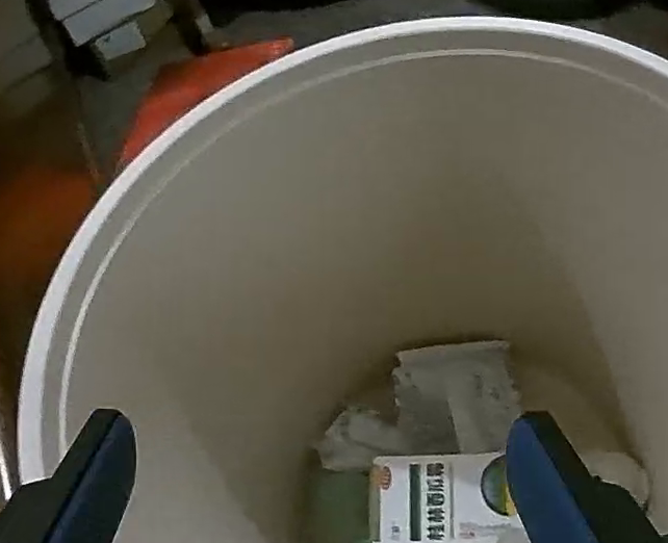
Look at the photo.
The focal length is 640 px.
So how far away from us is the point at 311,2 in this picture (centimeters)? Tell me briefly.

The depth of the point at 311,2 is 106.2 centimeters.

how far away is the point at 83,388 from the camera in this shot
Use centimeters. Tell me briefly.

Relative to the camera, the point at 83,388 sits at a depth of 20.7 centimeters.

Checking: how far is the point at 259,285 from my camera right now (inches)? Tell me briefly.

Relative to the camera, the point at 259,285 sits at a depth of 11.7 inches.

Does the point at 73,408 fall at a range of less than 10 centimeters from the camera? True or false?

False.

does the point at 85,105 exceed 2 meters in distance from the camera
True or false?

False.

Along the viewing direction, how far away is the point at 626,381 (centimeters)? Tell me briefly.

The camera is separated from the point at 626,381 by 33.4 centimeters.

